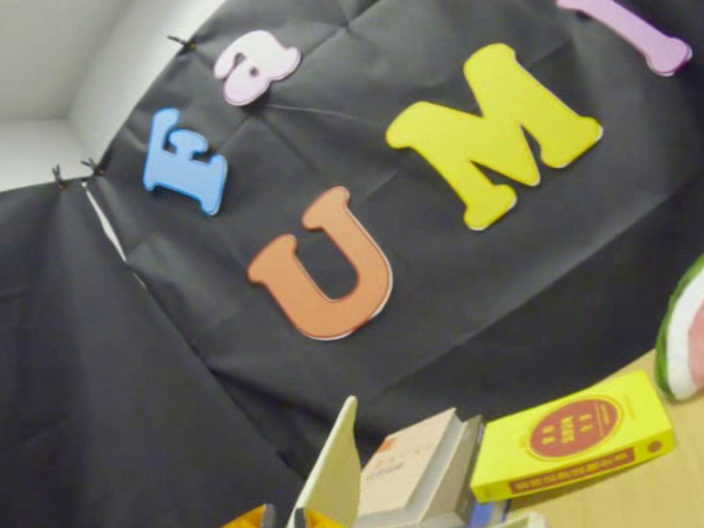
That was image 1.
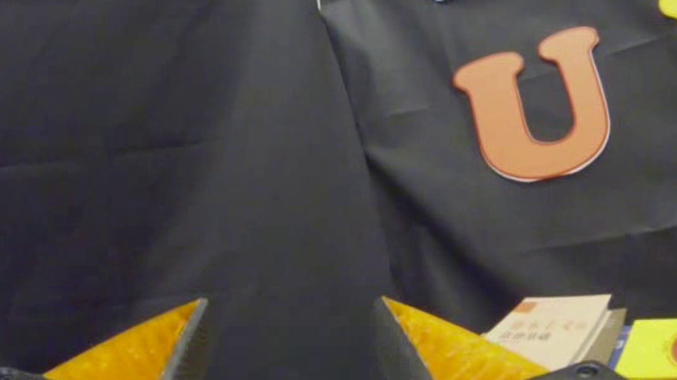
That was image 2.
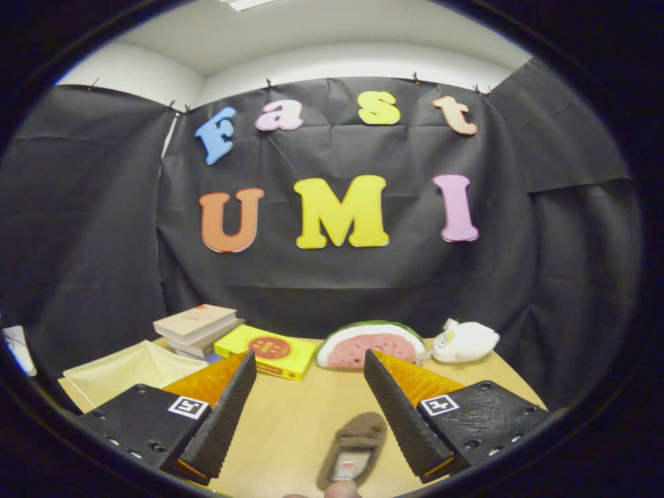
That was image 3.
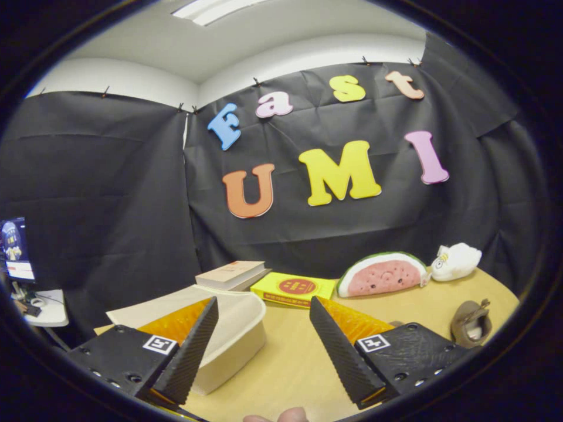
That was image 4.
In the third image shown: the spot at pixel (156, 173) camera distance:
876 mm
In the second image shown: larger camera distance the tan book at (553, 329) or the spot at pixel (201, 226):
the spot at pixel (201, 226)
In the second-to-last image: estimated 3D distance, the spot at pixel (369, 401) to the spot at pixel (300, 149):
1032 mm
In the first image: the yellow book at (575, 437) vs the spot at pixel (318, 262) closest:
the yellow book at (575, 437)
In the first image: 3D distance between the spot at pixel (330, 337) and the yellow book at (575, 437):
621 mm
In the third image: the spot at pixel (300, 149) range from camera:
868 mm
